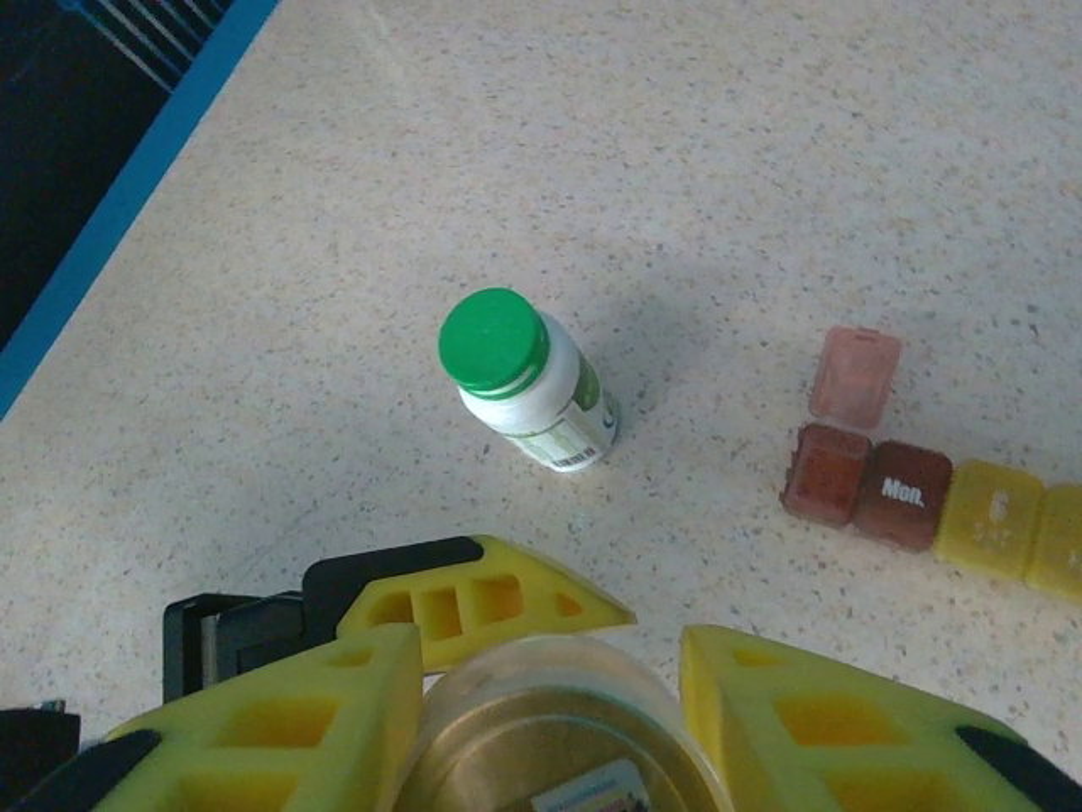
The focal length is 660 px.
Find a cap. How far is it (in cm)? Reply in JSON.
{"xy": [494, 337], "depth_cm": 24.1}
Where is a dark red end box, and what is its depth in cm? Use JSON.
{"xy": [832, 455], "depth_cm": 26.6}
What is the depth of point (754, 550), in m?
0.286
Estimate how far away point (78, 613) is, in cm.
40.7
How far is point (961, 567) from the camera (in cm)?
24.1
